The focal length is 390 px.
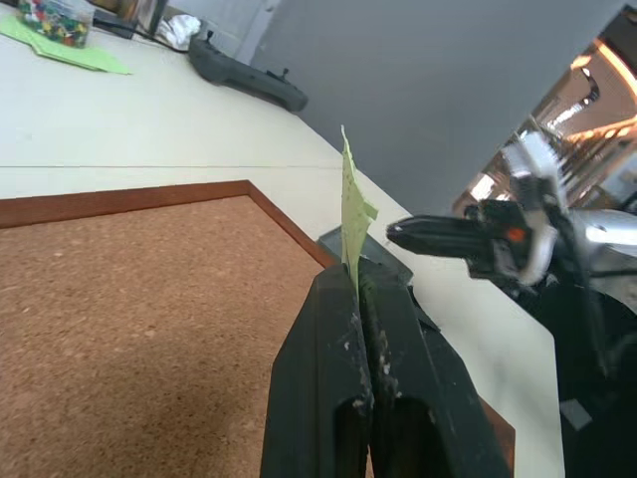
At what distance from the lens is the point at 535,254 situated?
26.6 cm

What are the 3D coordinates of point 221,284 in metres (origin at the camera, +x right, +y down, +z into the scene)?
(-0.057, 0.025, 0.231)

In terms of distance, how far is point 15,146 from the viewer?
0.234 meters

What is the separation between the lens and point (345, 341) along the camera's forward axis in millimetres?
63

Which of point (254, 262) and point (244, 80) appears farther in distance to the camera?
point (244, 80)

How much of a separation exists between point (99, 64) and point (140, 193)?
245 mm

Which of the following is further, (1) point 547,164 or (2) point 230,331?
(1) point 547,164

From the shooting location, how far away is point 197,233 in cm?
25.5

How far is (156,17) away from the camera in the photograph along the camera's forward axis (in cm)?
58.7

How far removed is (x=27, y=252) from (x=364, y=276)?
16.9 cm

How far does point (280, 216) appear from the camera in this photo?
0.337 metres

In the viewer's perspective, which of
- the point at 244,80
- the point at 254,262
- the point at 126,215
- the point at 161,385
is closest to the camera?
the point at 161,385

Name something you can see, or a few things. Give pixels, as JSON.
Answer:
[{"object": "green note", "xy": [350, 208]}]

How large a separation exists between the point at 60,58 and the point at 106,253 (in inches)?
10.87

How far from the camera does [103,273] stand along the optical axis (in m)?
0.188

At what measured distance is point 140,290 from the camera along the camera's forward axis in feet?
0.634

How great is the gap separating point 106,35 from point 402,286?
56.5cm

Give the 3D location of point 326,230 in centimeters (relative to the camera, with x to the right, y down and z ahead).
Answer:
(0.9, -1.2, 39.8)
